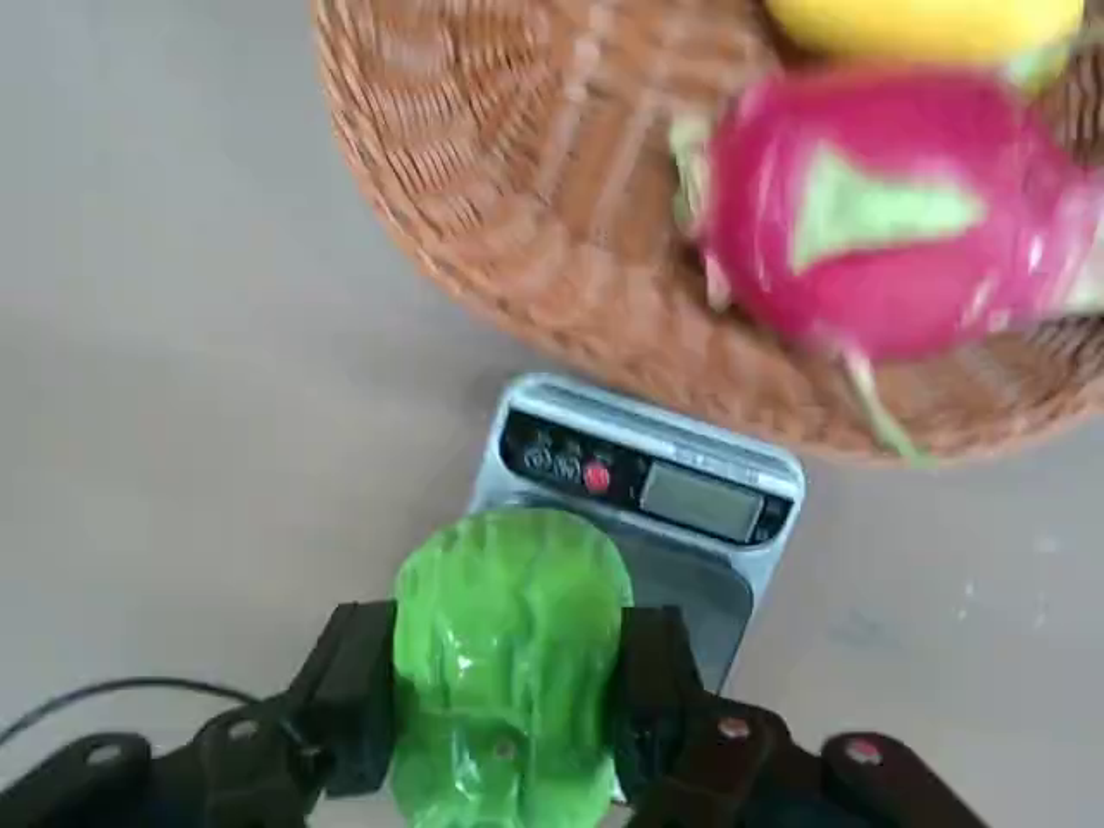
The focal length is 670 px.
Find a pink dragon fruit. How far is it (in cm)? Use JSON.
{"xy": [887, 214], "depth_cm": 17.8}
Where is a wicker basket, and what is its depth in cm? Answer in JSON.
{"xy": [501, 125], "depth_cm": 29.0}
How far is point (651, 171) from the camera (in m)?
0.289
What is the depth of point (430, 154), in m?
0.269
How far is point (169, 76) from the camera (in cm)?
29.7
